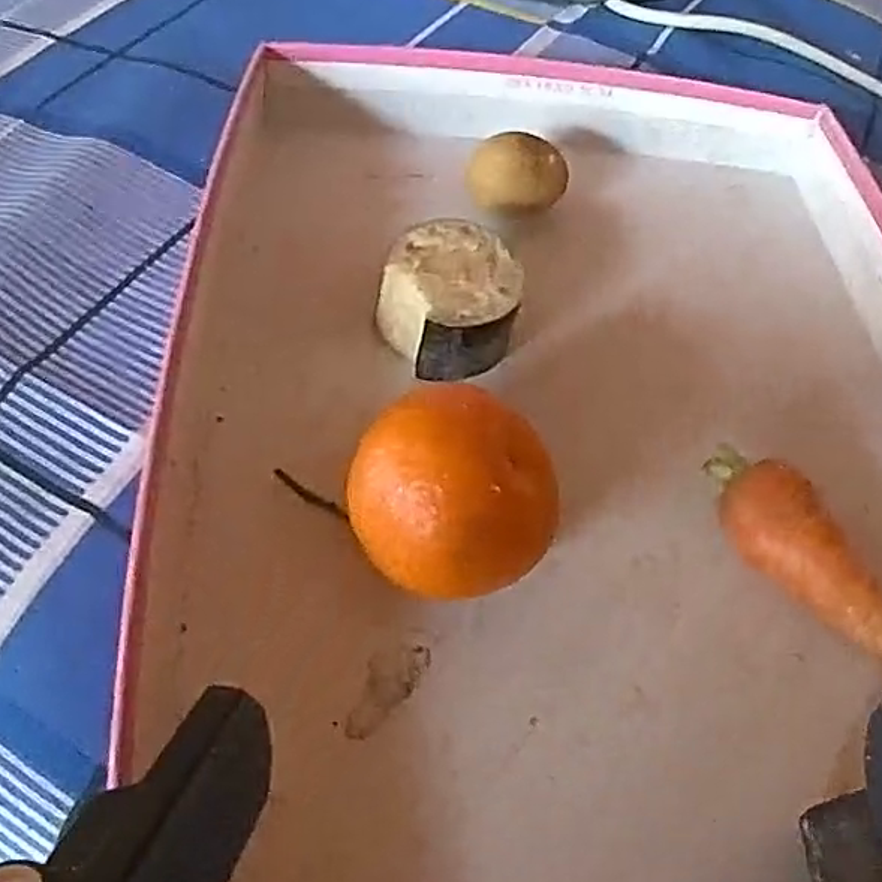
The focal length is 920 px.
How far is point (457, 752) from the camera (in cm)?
16.2
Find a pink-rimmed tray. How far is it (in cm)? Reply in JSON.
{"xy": [848, 339], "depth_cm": 25.7}
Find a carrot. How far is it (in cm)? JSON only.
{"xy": [812, 565], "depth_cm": 18.7}
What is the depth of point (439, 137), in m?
0.276
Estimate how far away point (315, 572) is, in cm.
17.9
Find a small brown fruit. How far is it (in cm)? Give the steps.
Location: (515, 171)
Edges: (464, 174), (569, 174)
Apparent span = 569 - 464 = 105 px
Actual span ≈ 2.9 cm
Distance = focal length × actual span / apparent span = 920 × 2.9 / 105 = 25.4 cm
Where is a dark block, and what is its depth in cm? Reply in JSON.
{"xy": [848, 875], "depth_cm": 13.8}
